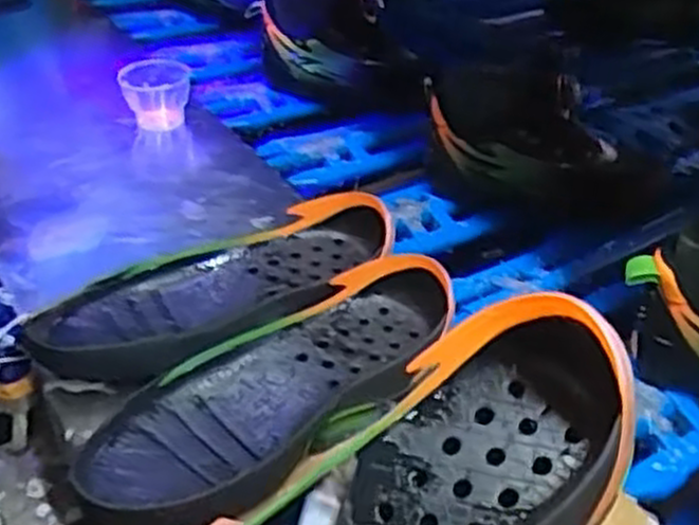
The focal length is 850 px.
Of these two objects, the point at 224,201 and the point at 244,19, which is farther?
the point at 244,19

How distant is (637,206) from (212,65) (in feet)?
1.843

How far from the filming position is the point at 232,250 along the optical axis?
24.69 inches

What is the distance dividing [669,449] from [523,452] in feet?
0.937

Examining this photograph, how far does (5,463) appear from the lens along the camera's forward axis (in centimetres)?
57.8

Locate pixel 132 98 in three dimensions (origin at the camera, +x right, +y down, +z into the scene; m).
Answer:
(-0.203, -0.155, 0.813)

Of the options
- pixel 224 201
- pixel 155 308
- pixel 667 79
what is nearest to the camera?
pixel 155 308

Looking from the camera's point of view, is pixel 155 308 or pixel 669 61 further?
pixel 669 61

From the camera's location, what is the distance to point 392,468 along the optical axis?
320 millimetres

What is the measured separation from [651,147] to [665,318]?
0.383 m

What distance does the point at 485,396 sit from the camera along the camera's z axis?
1.074 feet

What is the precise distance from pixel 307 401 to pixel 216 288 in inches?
4.83

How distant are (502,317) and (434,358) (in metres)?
0.030

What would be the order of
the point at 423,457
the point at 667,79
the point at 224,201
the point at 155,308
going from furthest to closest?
the point at 667,79
the point at 224,201
the point at 155,308
the point at 423,457

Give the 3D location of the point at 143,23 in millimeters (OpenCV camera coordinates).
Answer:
(-273, -318, 1137)

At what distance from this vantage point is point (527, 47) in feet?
3.802

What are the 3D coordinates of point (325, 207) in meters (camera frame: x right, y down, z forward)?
(-0.017, -0.040, 0.627)

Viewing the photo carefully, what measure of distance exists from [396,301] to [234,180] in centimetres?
24.4

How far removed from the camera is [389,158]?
2.802 ft

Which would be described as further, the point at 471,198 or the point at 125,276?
the point at 471,198

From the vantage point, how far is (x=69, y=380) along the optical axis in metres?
0.546

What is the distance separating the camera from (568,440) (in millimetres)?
310

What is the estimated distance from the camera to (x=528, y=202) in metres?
0.756
